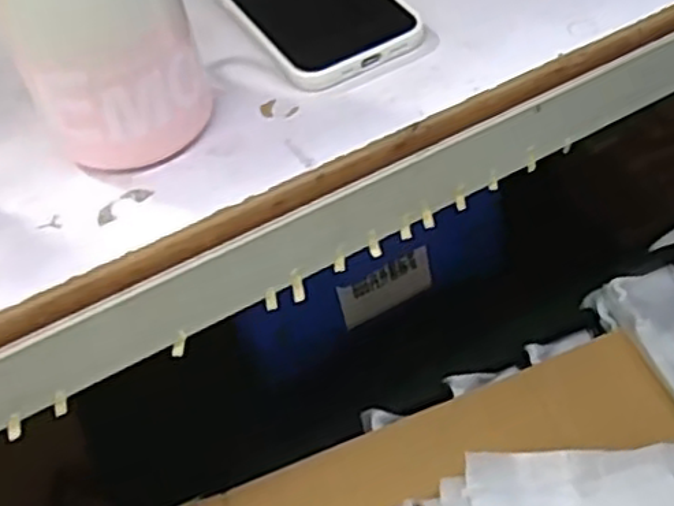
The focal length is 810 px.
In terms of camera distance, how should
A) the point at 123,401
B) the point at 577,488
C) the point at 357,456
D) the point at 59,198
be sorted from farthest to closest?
the point at 123,401 → the point at 357,456 → the point at 577,488 → the point at 59,198

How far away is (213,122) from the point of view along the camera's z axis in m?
0.388

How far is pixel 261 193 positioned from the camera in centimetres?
34.9

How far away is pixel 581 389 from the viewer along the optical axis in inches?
28.77

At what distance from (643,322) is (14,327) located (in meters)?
0.558

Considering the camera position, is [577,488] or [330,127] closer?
[330,127]

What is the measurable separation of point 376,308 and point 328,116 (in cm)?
47.3

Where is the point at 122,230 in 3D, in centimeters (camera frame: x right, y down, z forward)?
(-8.8, -1.0, 34.9)

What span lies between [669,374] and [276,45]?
0.481m

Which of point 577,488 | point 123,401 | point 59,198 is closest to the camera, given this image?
point 59,198

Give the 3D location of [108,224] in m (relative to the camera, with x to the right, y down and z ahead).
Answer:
(-0.095, -0.012, 0.352)

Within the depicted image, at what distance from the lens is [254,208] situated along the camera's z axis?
34.9 centimetres

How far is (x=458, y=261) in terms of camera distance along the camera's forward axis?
85.5 cm

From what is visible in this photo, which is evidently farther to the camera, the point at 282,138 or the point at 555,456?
the point at 555,456

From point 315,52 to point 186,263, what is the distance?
122 mm

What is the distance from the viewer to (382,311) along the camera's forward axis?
2.753ft

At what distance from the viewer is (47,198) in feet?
1.211

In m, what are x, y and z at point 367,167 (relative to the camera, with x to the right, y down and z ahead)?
(0.014, -0.038, 0.361)

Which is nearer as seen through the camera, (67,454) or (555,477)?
(555,477)

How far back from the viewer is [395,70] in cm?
39.1

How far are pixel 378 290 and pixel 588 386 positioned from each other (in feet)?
0.733

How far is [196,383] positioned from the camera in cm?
80.2

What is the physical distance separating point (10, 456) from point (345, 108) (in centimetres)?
53.9
